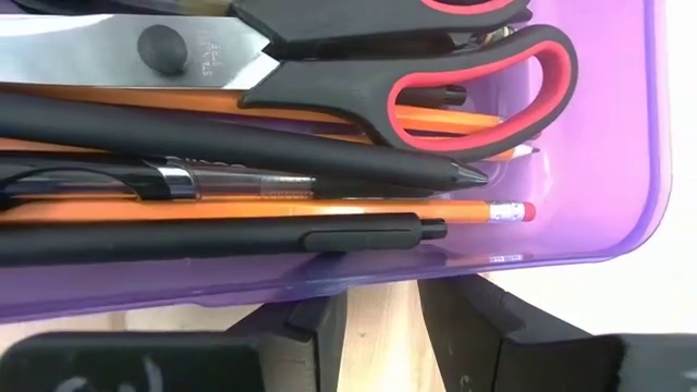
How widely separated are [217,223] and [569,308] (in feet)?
0.497

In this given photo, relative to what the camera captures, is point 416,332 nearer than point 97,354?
No

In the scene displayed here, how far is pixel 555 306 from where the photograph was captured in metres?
0.149

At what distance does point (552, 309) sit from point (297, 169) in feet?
0.431

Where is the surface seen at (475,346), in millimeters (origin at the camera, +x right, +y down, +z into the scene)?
(24, 29, 68)

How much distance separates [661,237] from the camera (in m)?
0.168

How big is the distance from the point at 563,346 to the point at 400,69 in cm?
6.3

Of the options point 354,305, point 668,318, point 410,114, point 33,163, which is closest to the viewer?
point 33,163

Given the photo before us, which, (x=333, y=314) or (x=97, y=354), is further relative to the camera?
(x=333, y=314)

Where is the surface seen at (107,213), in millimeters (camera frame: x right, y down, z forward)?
(-51, 4, 73)

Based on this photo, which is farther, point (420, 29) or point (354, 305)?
point (354, 305)

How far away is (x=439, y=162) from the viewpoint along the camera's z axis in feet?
0.278

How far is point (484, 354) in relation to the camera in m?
0.064

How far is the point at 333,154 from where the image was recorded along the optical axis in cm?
7.9

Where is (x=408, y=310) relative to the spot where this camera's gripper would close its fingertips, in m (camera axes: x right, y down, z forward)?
(0.010, 0.022, 0.016)

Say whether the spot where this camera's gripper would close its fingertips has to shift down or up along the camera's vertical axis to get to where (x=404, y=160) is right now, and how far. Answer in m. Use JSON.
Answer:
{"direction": "up", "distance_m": 0.027}

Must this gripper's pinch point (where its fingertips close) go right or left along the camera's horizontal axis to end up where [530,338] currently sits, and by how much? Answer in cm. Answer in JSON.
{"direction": "right", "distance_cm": 1.8}

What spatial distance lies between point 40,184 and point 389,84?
7.5cm

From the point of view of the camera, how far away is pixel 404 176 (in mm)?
84

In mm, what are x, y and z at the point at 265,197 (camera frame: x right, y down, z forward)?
(-20, 0, 84)

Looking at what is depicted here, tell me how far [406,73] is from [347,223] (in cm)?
3.8

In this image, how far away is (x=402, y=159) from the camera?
3.26 inches

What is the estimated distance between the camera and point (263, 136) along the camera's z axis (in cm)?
7.6

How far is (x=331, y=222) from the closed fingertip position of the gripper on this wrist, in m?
0.030

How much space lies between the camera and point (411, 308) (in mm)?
125

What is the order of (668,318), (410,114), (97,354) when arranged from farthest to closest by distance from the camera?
(668,318)
(410,114)
(97,354)

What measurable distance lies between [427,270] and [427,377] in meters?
0.062
